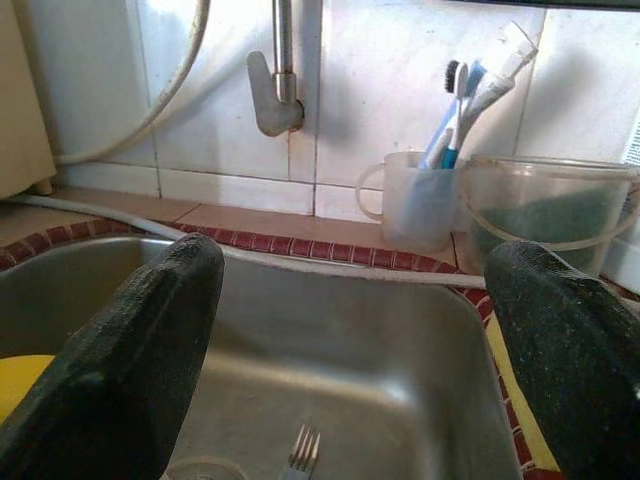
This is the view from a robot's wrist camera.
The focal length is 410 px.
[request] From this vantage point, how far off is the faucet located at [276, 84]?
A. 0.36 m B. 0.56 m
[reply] A.
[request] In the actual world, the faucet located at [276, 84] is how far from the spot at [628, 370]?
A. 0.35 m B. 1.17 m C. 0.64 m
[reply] A.
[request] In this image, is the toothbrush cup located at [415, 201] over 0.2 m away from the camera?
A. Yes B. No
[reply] A.
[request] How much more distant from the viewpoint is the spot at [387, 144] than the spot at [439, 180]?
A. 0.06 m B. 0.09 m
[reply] A.
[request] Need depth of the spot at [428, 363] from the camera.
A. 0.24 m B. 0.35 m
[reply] B.
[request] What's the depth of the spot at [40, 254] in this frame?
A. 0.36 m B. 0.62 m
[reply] A.
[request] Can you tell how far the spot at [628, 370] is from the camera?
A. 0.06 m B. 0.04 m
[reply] A.
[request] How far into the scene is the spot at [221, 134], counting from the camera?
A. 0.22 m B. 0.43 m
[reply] B.
